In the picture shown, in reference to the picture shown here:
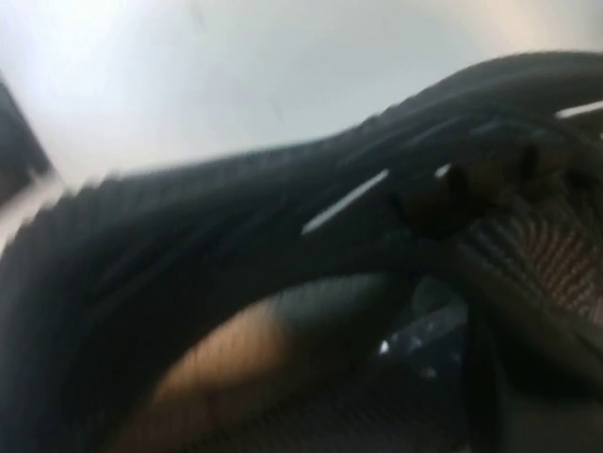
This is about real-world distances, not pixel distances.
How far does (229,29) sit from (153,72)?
0.189 feet

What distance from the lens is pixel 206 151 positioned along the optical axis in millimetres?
365

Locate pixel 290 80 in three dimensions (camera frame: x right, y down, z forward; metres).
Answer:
(-0.002, -0.094, 0.351)

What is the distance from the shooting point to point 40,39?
1.272ft

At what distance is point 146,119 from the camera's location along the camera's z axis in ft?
1.225

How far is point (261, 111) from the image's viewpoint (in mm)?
356

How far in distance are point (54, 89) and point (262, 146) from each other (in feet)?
0.497

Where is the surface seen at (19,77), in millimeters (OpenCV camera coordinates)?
(-188, -106, 392)

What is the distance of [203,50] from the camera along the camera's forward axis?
36.3 cm

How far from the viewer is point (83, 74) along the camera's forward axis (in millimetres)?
382

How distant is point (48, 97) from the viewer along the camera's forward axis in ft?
1.273

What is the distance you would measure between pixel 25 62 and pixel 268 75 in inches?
6.77

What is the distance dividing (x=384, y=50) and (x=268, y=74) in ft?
0.236

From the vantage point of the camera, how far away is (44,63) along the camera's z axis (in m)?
0.388

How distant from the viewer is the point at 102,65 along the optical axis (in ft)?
1.242

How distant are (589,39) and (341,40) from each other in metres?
0.137

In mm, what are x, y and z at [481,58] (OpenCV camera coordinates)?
(108, -100, 326)

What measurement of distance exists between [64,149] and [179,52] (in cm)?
10.3
